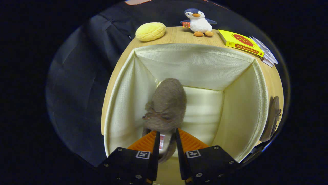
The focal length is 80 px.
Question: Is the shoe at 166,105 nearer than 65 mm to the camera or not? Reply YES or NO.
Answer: NO

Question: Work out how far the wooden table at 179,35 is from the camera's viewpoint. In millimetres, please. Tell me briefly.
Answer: It's about 321 mm away.

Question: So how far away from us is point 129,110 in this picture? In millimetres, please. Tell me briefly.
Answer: It's about 148 mm away.

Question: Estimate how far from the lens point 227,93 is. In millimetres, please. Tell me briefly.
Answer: It's roughly 184 mm from the lens.

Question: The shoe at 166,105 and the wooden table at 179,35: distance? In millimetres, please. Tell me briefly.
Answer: I get 414 mm.

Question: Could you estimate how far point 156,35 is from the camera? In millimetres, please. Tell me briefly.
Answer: Close to 303 mm.

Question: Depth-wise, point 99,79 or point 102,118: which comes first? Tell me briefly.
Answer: It looks like point 102,118 is nearer.

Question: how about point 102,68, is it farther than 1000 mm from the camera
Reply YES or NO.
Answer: NO

